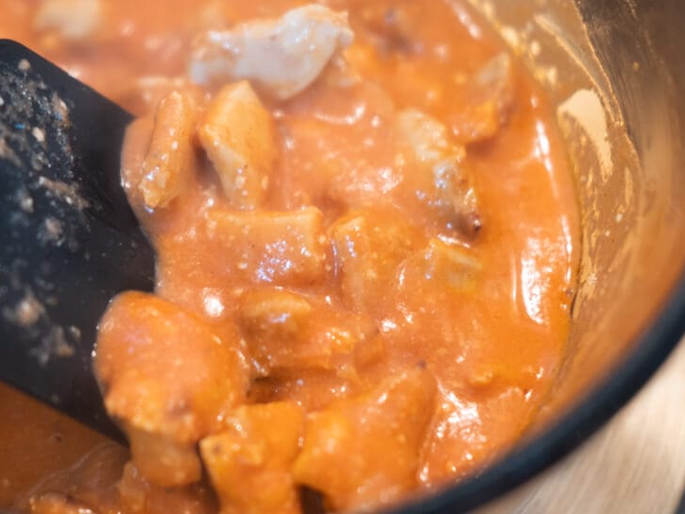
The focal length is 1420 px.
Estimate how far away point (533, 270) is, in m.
0.326
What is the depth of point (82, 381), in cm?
29.2
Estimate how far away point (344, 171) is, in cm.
33.6
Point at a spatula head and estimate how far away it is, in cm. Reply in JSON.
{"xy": [39, 231], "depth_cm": 29.1}
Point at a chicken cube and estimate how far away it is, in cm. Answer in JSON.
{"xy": [164, 382], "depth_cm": 28.4}
